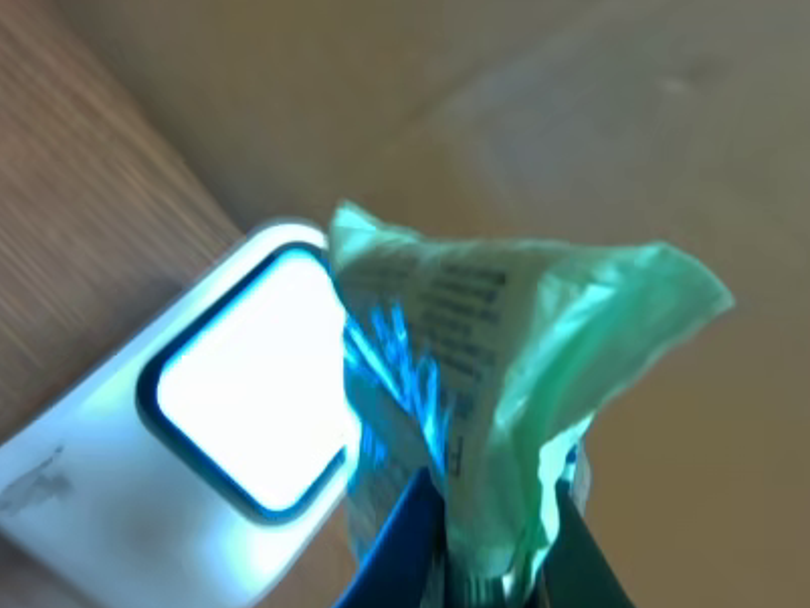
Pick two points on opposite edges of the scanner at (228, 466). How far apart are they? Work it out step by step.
True size: about 8.7 cm
Edge pixels: (128, 345), (300, 552)
Size in the image = sqrt((300 - 128)^2 + (552 - 345)^2) = 269 px
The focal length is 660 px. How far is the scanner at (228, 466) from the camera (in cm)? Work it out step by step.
Depth = focal length * true size / size in the image = 660 * 8.7 / 269 = 21.3 cm
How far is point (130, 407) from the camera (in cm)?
19.5
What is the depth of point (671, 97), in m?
0.252
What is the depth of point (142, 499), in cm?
19.4
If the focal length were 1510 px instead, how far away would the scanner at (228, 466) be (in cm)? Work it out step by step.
Depth = focal length * true size / size in the image = 1510 * 8.7 / 269 = 48.8 cm
